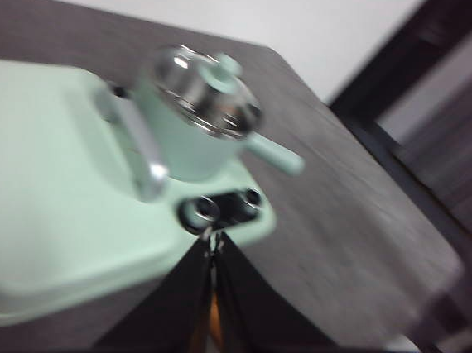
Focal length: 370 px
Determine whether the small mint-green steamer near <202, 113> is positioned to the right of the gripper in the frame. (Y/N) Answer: N
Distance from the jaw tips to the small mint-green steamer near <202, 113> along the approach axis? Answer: 292 millimeters
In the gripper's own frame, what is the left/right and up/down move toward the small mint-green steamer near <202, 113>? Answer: left by 13 millimeters, down by 29 millimeters
